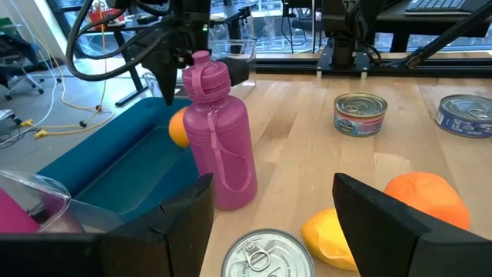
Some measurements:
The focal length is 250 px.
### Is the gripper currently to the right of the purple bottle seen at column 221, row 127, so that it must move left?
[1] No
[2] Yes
2

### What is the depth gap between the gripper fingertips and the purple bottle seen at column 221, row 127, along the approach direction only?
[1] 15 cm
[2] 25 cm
1

